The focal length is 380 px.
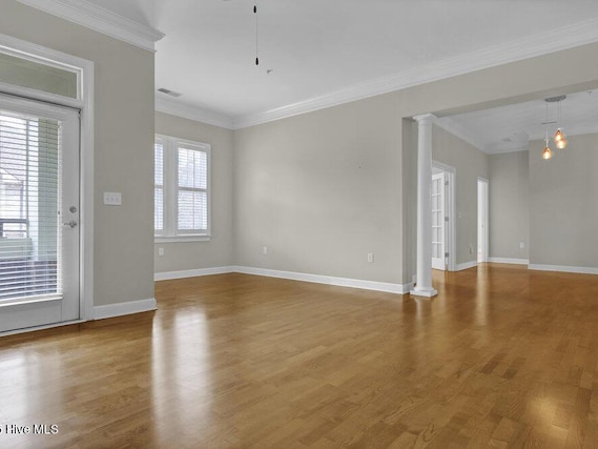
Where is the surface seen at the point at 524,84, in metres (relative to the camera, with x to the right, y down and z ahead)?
(2.42, -1.50, 4.02)

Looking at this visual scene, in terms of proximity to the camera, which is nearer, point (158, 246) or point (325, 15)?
point (325, 15)

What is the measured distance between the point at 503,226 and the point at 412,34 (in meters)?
6.75

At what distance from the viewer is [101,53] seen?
11.7ft

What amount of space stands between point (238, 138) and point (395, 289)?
13.6 ft

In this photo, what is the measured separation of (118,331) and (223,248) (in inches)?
157

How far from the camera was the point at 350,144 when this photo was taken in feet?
18.2

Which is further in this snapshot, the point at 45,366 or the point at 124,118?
the point at 124,118

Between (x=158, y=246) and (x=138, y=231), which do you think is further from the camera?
(x=158, y=246)

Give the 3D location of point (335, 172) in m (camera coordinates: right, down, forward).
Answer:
(0.56, -0.79, 5.75)

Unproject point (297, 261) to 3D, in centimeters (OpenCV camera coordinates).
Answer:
(-2, 61, 626)

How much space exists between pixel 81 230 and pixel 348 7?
10.4 feet

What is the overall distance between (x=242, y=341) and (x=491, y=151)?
8.56 m

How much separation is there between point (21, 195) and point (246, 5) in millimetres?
2515

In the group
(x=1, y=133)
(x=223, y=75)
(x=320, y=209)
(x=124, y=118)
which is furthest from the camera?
(x=320, y=209)

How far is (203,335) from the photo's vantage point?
3.05 meters

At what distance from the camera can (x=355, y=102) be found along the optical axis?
18.0ft

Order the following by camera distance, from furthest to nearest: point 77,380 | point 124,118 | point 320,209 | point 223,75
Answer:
point 320,209
point 223,75
point 124,118
point 77,380

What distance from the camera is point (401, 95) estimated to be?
5.00m

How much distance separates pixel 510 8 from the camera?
3405 mm

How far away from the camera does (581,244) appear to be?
284 inches

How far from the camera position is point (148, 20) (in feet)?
11.9

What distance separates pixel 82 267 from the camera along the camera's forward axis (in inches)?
135
